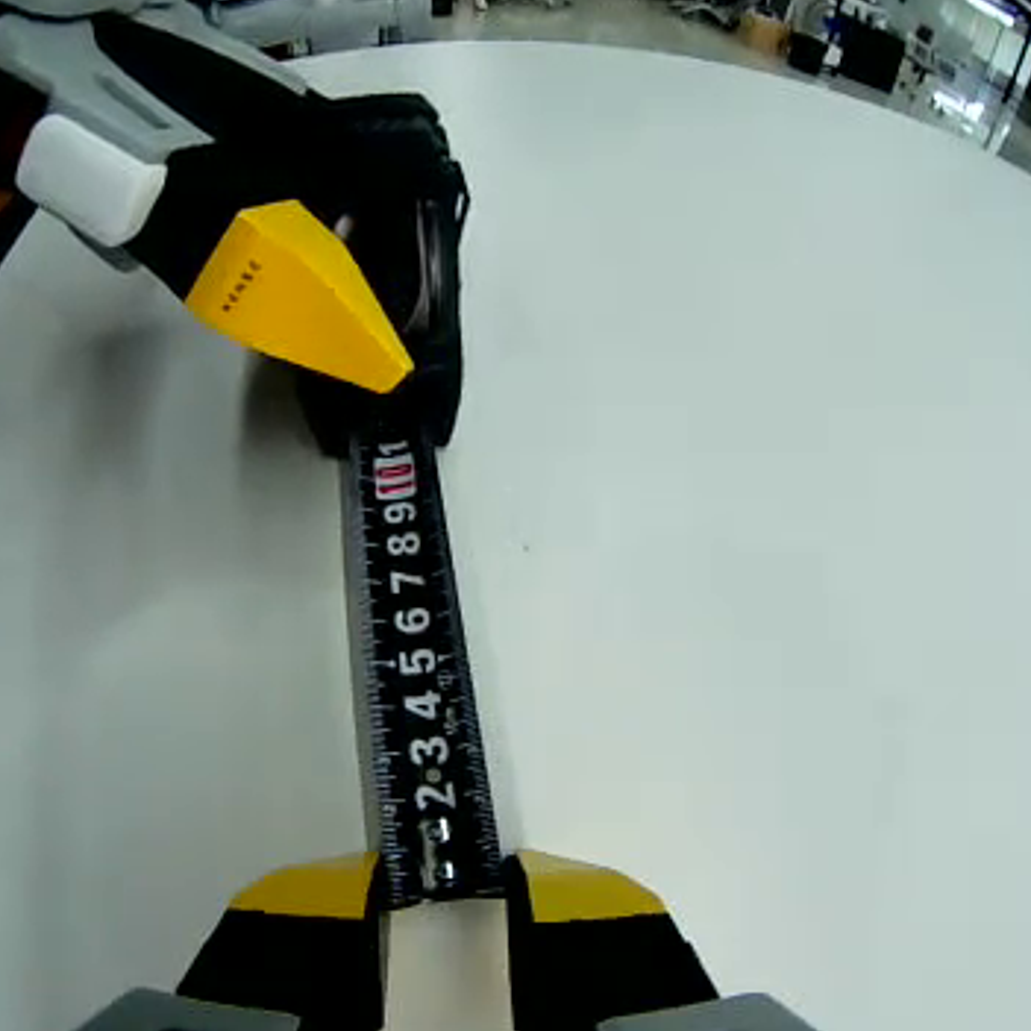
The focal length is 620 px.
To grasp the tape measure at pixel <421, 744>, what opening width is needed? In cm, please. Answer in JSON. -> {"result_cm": 2.4}
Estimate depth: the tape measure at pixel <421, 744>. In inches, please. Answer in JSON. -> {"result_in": 5.0}
